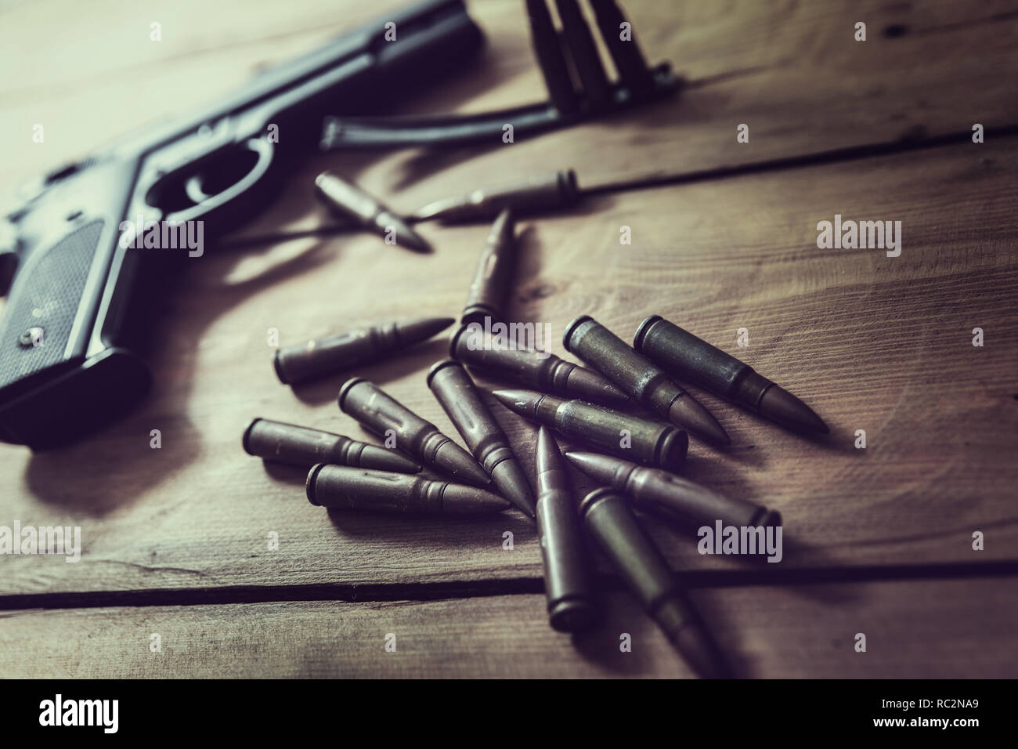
Question: Find the distance between the trigger guard at 230,190 and the scattered cartridge at 672,493. Give it in millimeters.
Answer: approx. 212 mm

Question: Does the trigger guard lie farther from the camera than the pointed bullet tip at 698,421?
Answer: yes

Question: Depth of pixel 390,142 from the viewer? Give it in millimeters.
Answer: approx. 361 mm

Question: the depth at the scattered cartridge at 672,493? Give it in millimeters.
Answer: approx. 220 mm

Question: Is it pixel 68,204 or pixel 597,373 that's farther from the camera?
Answer: pixel 68,204

